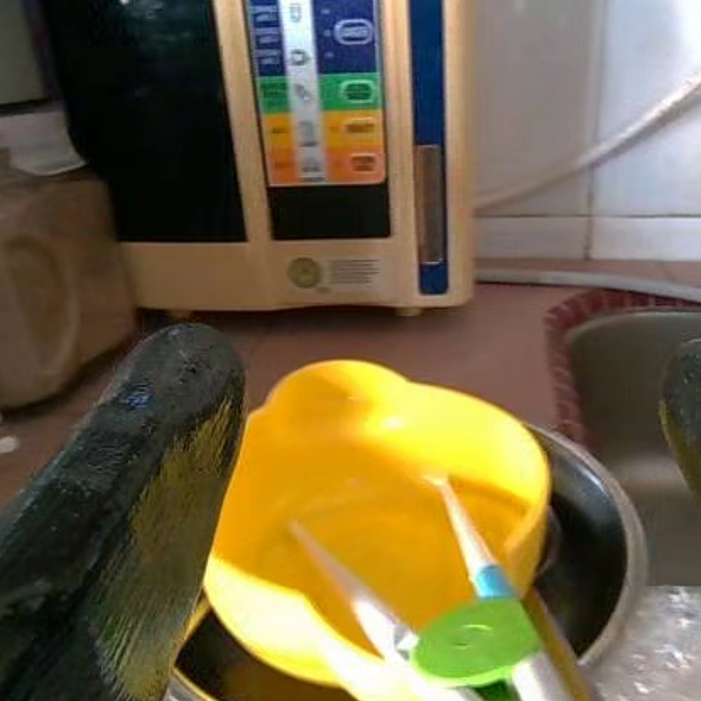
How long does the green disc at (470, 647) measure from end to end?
1.0 inches.
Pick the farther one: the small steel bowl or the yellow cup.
The yellow cup.
